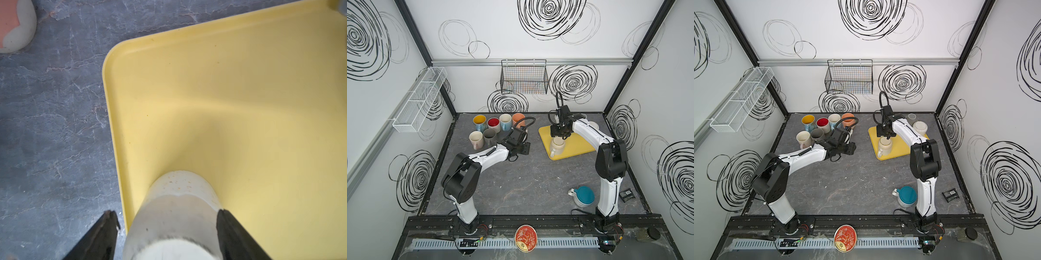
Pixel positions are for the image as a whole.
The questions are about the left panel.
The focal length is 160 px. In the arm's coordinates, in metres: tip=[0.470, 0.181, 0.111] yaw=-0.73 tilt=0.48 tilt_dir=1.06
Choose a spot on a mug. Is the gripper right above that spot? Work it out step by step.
Mug: at (176, 220)
Going straight down, the gripper lands at: (170, 194)
Error right in the picture ≈ 0.006 m
Error up in the picture ≈ -0.008 m
Picture right, in the arm's axes = (cos(yaw), sin(yaw)) = (cos(-0.73), sin(-0.73)) = (0.745, -0.667)
Picture up, in the arm's axes = (-sin(yaw), cos(yaw)) = (0.667, 0.745)
Move = error right × picture right + error up × picture up = 0.006 × (0.745, -0.667) + (-0.008) × (0.667, 0.745) = (-0.001, -0.010) m
Target = tip + move = (0.470, 0.181) + (-0.001, -0.010) = (0.469, 0.171) m
Length of the move = √((-0.001)² + (-0.010)²) = 0.010 m
Lined up (within 0.02 m)? 0.010 < 0.02, so yes
